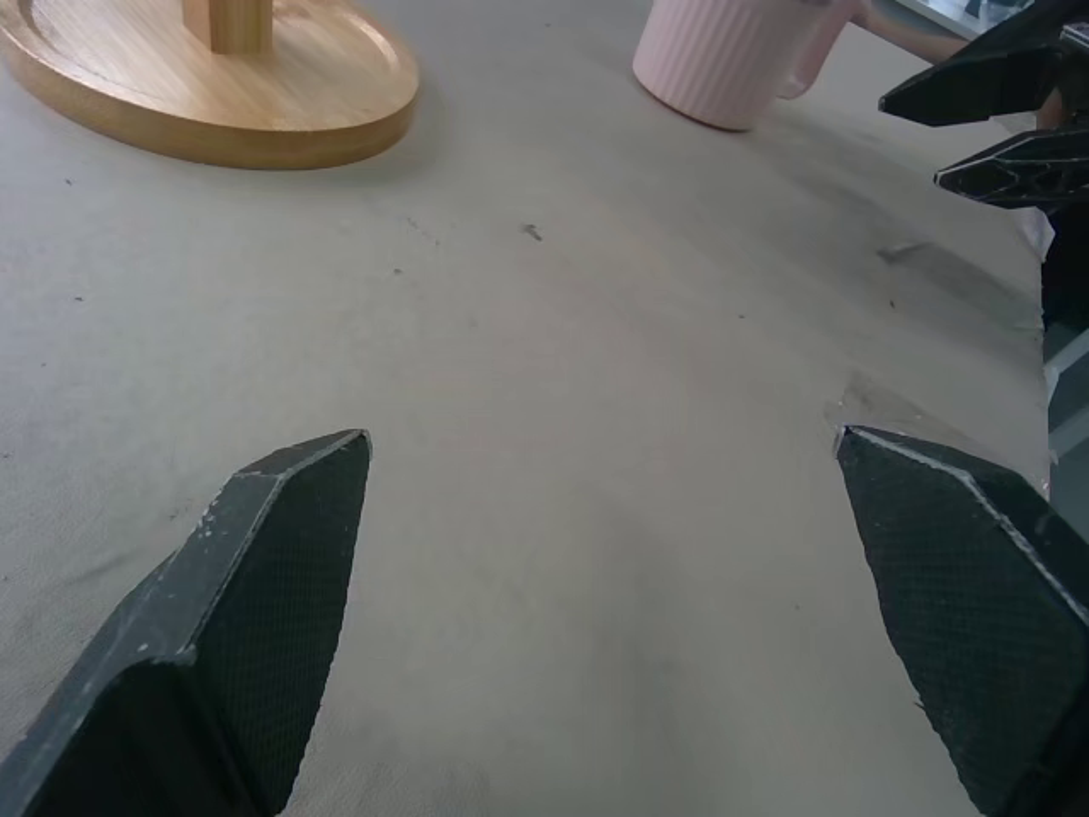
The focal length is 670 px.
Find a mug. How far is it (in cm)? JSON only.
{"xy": [730, 58], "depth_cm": 29.9}
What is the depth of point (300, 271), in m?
0.171
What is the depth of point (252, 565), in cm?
6.4
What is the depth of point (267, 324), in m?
0.155
